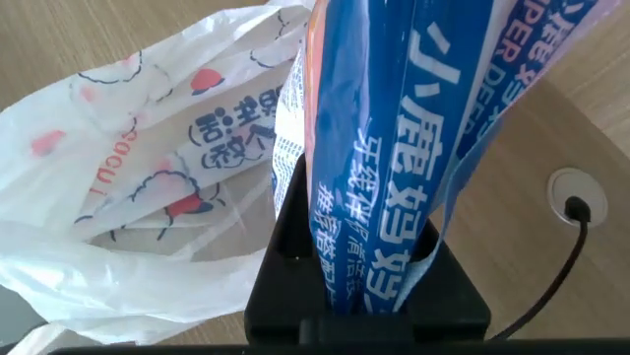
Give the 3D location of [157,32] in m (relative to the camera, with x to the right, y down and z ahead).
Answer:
(-0.155, -0.144, 0.319)

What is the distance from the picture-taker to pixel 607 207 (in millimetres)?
284

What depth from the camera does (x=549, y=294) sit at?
255 millimetres

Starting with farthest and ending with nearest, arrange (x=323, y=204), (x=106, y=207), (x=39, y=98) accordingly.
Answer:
(x=106, y=207), (x=39, y=98), (x=323, y=204)

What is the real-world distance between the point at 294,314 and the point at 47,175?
22.8cm

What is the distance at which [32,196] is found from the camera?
0.206m

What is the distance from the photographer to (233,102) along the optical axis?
0.282m

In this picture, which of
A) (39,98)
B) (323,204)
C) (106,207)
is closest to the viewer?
(323,204)

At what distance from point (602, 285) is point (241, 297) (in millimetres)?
288

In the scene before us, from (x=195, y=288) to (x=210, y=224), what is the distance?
96 millimetres

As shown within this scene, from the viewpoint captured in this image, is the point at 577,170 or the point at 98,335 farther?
the point at 577,170

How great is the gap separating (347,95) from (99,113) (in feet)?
0.780

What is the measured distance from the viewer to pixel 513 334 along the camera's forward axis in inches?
9.88

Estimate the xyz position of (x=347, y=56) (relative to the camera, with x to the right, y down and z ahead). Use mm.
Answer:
(5, -19, 51)

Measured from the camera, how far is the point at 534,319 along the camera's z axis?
250mm

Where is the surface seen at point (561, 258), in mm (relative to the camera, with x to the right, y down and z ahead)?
(208, 69, 267)

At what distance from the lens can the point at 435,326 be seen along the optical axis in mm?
65

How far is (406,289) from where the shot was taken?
0.222 feet

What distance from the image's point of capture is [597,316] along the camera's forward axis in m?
0.252

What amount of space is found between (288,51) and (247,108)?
6.1cm

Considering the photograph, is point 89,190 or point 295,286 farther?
point 89,190

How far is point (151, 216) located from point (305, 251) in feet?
0.723
